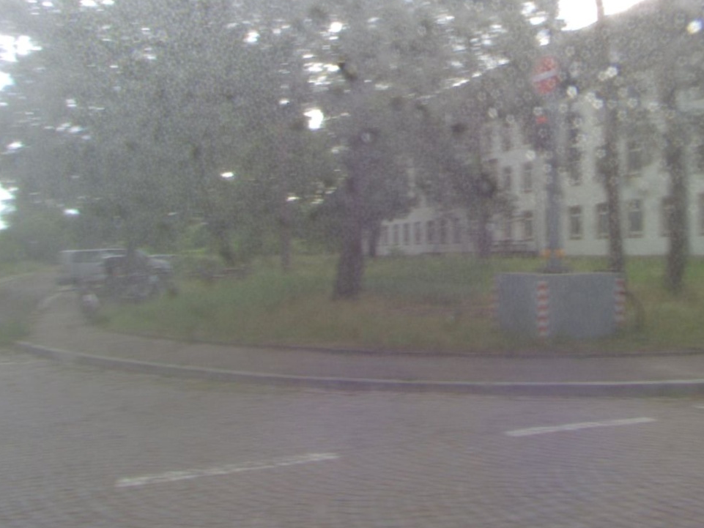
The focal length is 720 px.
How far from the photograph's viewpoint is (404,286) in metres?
18.1

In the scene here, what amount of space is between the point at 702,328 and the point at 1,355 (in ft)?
36.2

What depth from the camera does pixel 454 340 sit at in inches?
406

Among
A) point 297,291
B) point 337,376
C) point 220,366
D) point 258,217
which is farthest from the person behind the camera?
point 258,217

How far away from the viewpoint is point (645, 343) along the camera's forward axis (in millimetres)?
9903

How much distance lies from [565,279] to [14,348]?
9422 mm

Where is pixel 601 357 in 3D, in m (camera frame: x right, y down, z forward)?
(3.37, 1.21, 9.45)

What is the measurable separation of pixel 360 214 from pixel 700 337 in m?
9.46

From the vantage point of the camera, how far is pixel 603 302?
10.2m

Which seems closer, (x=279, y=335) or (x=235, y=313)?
(x=279, y=335)

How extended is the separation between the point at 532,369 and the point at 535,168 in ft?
148

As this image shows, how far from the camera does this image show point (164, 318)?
48.9 feet

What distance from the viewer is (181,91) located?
1226 cm

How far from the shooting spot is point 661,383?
7.78 metres

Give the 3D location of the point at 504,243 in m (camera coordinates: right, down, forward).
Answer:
(12.15, -1.57, 56.37)

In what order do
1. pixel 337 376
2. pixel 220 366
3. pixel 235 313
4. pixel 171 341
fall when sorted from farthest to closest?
pixel 235 313 → pixel 171 341 → pixel 220 366 → pixel 337 376

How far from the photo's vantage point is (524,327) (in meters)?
10.3

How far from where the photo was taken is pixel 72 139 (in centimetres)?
2720

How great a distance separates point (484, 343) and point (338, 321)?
10.9 feet

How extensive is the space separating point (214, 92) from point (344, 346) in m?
4.61

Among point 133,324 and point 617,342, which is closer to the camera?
point 617,342

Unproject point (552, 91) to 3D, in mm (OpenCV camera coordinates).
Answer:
(3027, -2500, 10534)

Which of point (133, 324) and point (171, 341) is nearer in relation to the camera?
point (171, 341)
